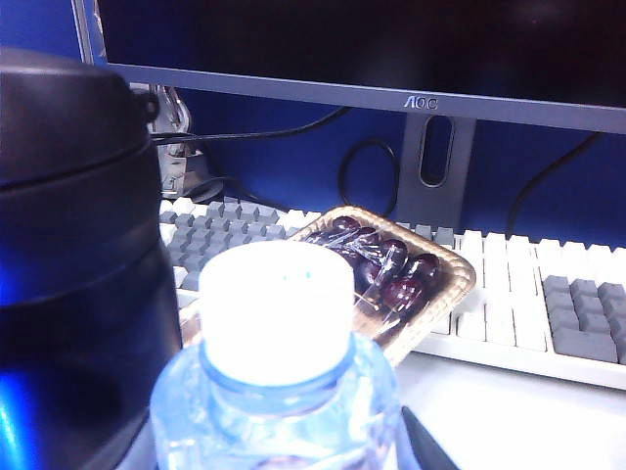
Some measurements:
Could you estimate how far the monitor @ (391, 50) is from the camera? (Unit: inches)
Relative to the camera, the monitor @ (391, 50) sits at a depth of 12.6 in.
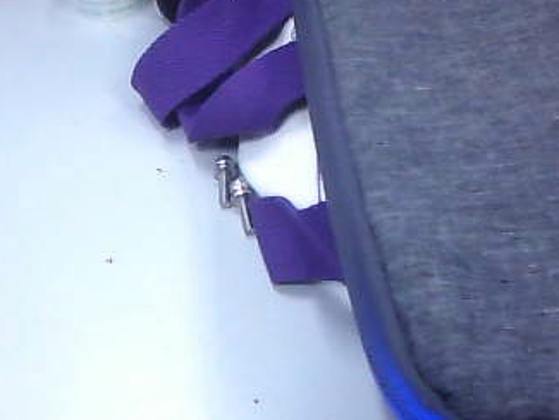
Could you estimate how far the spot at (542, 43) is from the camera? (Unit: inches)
Relative to the camera, the spot at (542, 43) sits at a depth of 10.5 in.
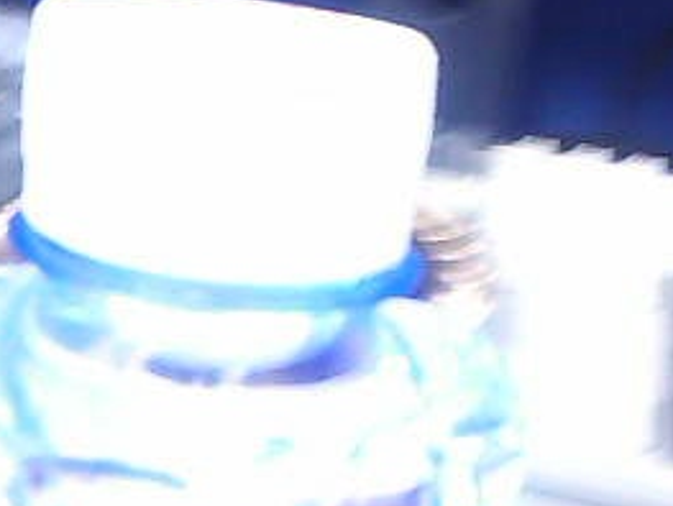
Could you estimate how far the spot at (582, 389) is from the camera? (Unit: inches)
Relative to the camera, the spot at (582, 389) sits at a depth of 14.6 in.
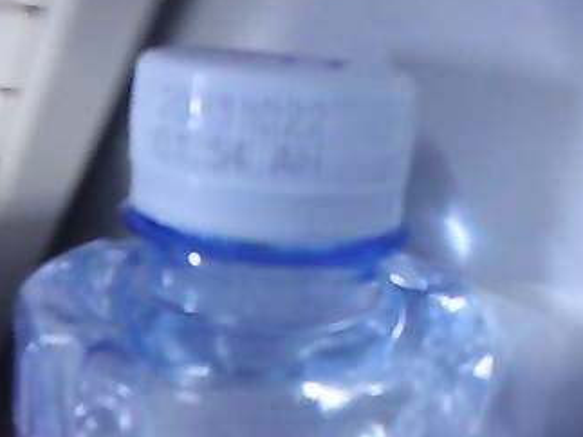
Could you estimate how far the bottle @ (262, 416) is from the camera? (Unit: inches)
Relative to the camera, the bottle @ (262, 416) sits at a depth of 2.9 in.
